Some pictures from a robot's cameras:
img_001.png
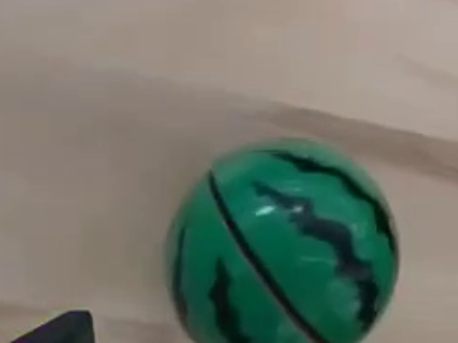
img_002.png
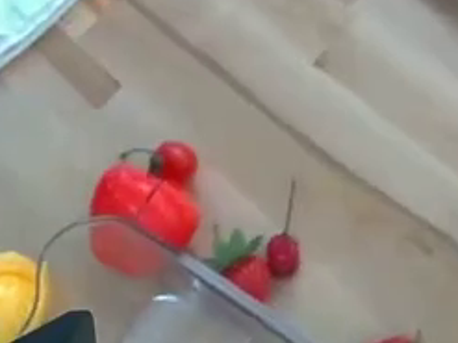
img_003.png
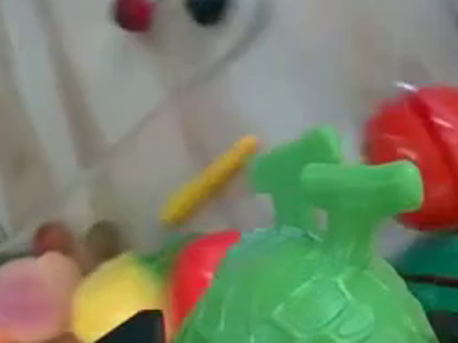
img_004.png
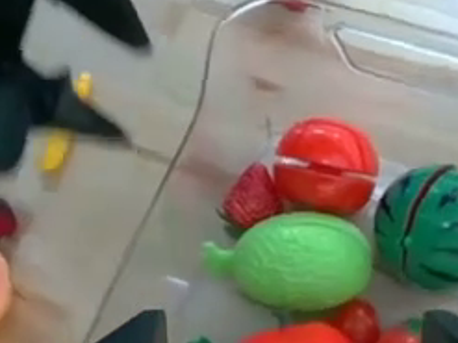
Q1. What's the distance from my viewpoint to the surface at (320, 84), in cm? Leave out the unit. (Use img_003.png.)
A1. 29.5

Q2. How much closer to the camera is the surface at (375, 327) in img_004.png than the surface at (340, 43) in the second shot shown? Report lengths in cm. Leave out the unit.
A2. 8.8

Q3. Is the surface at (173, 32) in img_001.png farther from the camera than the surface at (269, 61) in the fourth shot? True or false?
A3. False

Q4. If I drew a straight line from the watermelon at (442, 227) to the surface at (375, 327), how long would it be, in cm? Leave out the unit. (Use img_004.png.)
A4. 6.2

